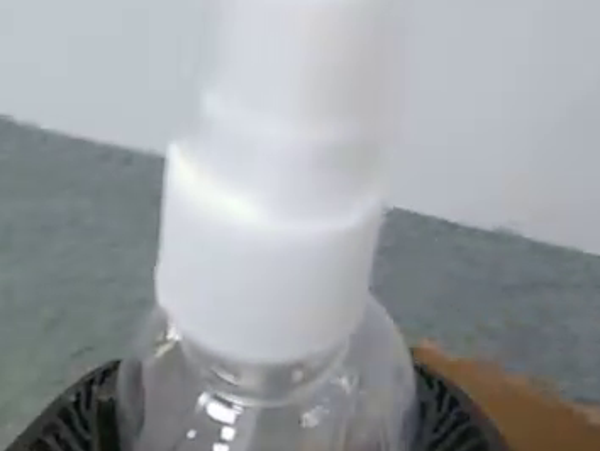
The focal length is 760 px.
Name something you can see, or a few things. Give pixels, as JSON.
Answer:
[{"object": "capped bottle", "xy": [272, 275]}]

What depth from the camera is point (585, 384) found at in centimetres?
35.2

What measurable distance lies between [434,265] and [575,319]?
0.244 ft

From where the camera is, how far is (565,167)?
1.288 feet

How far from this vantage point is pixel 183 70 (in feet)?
1.376

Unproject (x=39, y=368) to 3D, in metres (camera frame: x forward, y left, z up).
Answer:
(0.346, 0.117, -0.065)

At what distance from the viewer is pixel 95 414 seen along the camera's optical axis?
10.6 centimetres

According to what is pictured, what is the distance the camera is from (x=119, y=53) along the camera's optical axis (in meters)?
0.424

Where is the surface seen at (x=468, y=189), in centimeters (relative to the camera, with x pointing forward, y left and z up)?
(41.7, -9.2, 2.0)

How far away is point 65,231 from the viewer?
16.21 inches

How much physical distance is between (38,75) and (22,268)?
127 millimetres

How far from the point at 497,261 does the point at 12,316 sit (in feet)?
0.814

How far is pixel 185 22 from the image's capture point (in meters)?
0.399

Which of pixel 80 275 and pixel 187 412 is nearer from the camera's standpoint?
pixel 187 412

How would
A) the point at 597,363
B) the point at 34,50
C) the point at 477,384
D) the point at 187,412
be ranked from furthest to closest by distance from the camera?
the point at 34,50
the point at 597,363
the point at 477,384
the point at 187,412

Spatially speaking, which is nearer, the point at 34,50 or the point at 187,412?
the point at 187,412

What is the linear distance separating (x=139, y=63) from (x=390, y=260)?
0.176m

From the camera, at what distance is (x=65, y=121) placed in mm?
467
